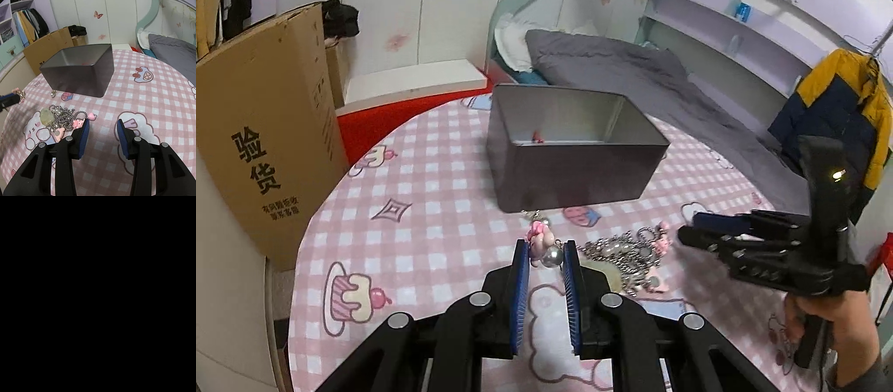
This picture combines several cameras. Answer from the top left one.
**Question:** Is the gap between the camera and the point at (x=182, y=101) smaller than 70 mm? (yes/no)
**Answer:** No.

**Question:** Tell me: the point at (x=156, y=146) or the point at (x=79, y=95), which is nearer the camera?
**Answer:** The point at (x=156, y=146).

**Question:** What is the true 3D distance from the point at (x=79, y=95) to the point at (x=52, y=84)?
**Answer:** Approximately 74 mm.

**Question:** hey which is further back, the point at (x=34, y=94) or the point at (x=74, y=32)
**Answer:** The point at (x=74, y=32).

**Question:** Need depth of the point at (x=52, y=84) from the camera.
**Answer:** Approximately 195 mm.

